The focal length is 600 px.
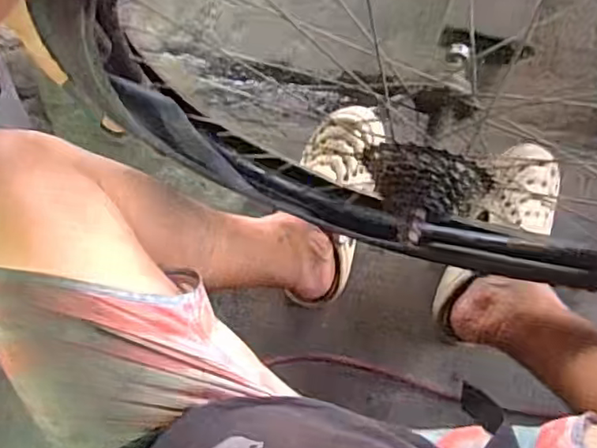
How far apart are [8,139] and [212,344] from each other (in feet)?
0.835

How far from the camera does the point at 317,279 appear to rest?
0.844m

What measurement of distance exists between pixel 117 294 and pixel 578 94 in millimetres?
795

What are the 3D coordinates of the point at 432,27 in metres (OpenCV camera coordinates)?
(0.214, -0.315, 1.014)

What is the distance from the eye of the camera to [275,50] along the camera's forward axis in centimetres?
102.2

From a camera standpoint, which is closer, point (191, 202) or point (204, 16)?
point (191, 202)

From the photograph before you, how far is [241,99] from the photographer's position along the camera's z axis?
99.7 centimetres

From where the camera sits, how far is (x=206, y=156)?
0.636 metres

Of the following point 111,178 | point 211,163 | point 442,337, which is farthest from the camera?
point 442,337

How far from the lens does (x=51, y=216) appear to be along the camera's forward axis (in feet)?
1.722

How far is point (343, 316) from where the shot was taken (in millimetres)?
939

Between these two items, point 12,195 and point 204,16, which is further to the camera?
point 204,16

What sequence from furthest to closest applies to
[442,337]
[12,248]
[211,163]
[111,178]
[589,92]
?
1. [589,92]
2. [442,337]
3. [211,163]
4. [111,178]
5. [12,248]

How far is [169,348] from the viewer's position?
0.505 meters

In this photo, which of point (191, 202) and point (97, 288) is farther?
point (191, 202)

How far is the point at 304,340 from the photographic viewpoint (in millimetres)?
934

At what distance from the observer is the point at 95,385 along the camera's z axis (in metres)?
0.485

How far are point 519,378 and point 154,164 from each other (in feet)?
2.117

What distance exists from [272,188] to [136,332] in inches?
10.73

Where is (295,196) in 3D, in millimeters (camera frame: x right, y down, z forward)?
(-5, -32, 723)

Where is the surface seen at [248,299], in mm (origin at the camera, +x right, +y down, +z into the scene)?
(-79, 119, 922)

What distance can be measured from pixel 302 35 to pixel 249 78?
116 millimetres

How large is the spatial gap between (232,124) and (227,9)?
20.0 cm
